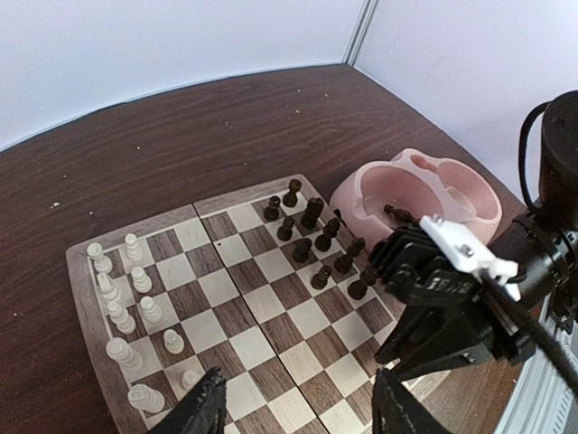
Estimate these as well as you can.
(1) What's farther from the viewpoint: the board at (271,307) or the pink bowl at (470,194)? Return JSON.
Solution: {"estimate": "pink bowl"}
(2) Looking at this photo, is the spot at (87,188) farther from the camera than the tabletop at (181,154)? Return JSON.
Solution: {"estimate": false}
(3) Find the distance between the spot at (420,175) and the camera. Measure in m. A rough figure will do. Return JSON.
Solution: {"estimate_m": 0.40}
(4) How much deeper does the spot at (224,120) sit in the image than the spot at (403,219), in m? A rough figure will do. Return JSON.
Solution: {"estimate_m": 0.07}
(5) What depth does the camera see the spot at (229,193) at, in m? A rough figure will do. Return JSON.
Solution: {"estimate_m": 0.33}
